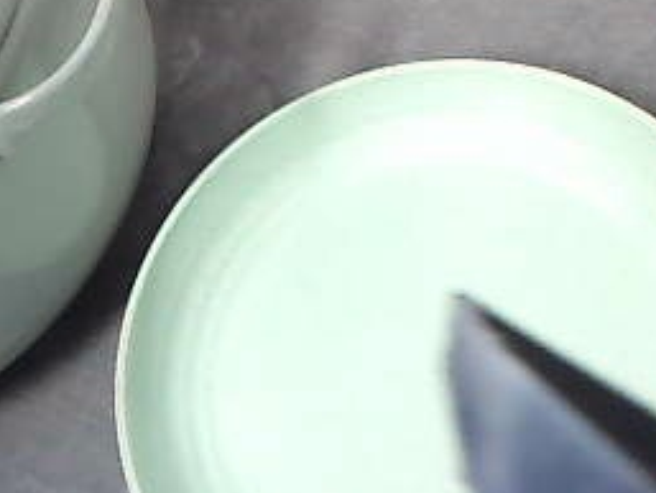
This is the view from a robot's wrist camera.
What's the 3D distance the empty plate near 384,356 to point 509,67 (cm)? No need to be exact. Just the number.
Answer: 10
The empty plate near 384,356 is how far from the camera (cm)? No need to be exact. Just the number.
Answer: 39
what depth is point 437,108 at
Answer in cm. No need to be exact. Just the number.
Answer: 40
